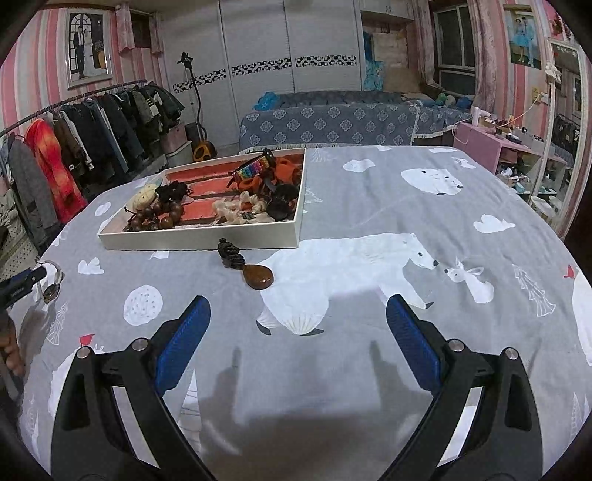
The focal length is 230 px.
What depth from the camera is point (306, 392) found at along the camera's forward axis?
12.6 cm

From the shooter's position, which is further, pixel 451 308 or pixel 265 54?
pixel 265 54

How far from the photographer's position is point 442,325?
0.479 ft

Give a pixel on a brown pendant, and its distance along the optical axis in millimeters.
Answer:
[259, 278], 207 millimeters

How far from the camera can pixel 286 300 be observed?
19.2cm

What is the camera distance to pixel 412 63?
8.048 ft

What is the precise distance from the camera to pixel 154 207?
13.25 inches

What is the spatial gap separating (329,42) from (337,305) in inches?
142.44

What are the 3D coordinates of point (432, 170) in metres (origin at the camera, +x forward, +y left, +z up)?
(0.351, -0.250, 0.119)

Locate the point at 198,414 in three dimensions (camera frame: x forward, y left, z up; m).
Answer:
(0.113, 0.068, -0.125)

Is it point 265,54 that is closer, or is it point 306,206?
point 306,206

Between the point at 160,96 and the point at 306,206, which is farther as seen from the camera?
the point at 160,96

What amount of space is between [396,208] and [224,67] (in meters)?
3.558

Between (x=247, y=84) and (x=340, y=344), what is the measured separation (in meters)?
3.584

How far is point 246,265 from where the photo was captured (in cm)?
22.4

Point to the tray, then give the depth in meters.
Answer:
(200, 239), 0.248 meters

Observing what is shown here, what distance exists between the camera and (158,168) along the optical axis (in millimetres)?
2145

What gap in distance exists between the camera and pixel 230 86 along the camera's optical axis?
2780 millimetres

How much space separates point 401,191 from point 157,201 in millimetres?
405
